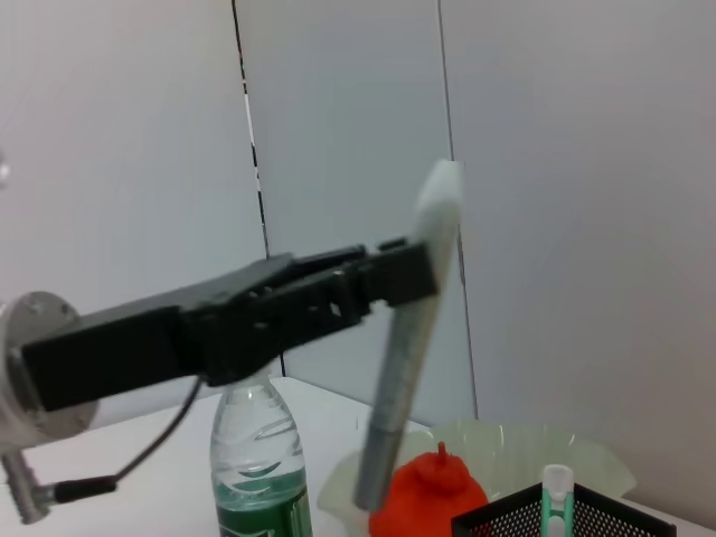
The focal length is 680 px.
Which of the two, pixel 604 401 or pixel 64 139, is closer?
pixel 604 401

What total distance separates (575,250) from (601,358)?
8.9 cm

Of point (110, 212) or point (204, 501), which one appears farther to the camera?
point (110, 212)

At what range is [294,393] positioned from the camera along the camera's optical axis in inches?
36.20

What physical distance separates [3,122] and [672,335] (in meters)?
0.738

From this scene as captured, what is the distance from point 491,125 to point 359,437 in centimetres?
35.8

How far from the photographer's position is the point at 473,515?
32.7cm

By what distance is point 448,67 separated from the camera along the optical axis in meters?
0.629

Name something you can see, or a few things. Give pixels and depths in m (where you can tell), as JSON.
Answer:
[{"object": "art knife", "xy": [556, 498], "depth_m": 0.341}, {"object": "glue", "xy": [408, 335]}, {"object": "plate", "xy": [526, 446], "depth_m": 0.564}, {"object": "bottle", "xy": [260, 470], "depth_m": 0.419}, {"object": "pen holder", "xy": [526, 521]}]

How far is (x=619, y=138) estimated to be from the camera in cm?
50.1

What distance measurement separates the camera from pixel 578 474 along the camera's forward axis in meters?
0.517

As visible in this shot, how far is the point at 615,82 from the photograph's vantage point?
49.5 centimetres

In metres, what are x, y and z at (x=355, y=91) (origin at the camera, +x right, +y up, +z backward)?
(-0.012, 0.199, -0.751)

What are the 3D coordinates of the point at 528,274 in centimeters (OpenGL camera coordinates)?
(14.2, -0.3, -59.1)

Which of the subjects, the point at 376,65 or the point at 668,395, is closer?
the point at 668,395

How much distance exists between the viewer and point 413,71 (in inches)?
26.30

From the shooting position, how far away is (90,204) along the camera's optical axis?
33.48 inches
